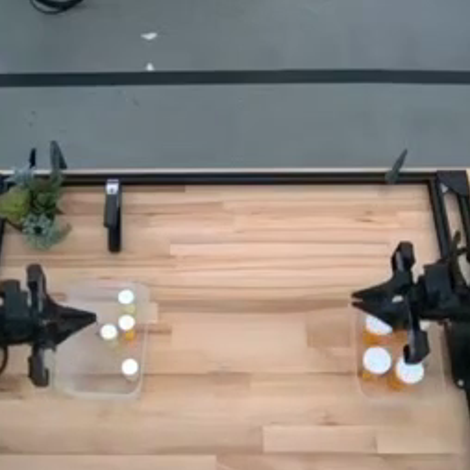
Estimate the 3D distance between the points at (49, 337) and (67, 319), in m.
0.059
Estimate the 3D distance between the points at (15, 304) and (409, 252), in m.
0.577
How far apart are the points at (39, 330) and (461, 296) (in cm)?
61.6
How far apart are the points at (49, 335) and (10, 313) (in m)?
0.071
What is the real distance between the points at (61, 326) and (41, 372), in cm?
8.0
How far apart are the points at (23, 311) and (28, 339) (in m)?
0.069
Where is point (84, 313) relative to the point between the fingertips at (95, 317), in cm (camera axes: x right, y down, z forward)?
-1.6, -0.6, -0.6
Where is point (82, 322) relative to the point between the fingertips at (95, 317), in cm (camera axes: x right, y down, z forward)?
-1.7, 0.7, -1.4
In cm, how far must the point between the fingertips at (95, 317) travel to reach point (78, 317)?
2.5
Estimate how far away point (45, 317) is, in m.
0.895
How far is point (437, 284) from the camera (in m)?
0.805
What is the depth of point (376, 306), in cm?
86.3
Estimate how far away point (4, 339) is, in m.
0.857
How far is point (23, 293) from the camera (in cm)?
82.5
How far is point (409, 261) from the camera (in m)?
0.894
